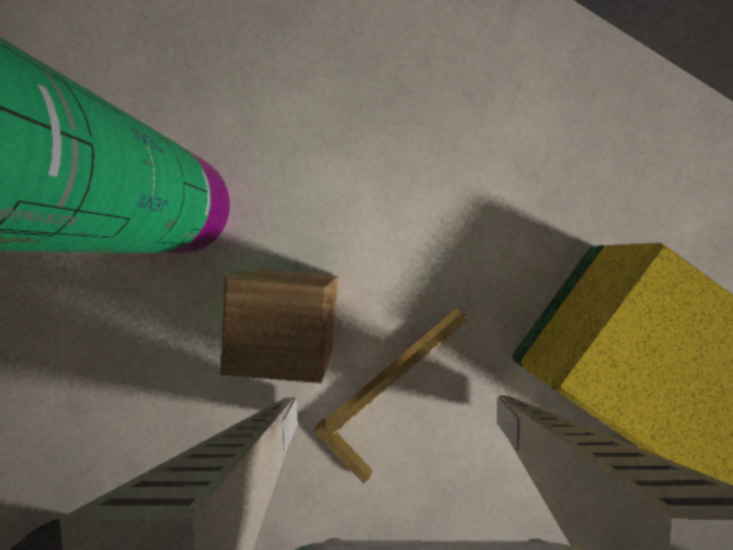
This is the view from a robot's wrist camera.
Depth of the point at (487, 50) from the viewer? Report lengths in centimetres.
around 11.5 cm
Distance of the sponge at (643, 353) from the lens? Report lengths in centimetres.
around 9.5 cm
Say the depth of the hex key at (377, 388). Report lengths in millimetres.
around 118 mm
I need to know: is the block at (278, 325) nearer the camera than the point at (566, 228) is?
yes
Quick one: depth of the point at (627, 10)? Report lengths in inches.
around 35.7 in
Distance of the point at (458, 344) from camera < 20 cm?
yes
